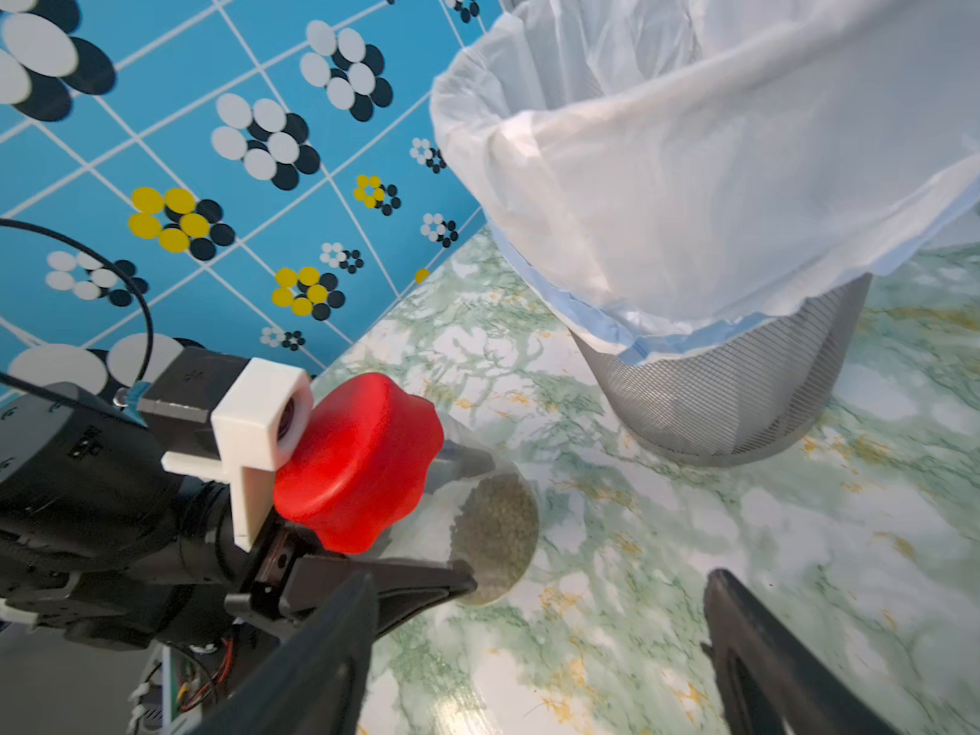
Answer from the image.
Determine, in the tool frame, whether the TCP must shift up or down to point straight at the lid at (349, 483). down
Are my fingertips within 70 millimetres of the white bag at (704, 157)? No
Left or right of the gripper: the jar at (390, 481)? left
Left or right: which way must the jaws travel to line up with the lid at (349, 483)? left
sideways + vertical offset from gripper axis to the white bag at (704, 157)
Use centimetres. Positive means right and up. 5.2, 8.3
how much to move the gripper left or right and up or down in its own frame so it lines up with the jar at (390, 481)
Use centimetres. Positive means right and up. -6.0, -3.2
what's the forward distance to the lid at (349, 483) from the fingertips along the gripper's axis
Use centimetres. 6.1
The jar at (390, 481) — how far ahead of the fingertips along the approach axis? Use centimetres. 7.0
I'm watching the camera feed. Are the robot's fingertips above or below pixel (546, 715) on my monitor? Above
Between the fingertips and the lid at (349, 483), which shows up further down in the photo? The fingertips
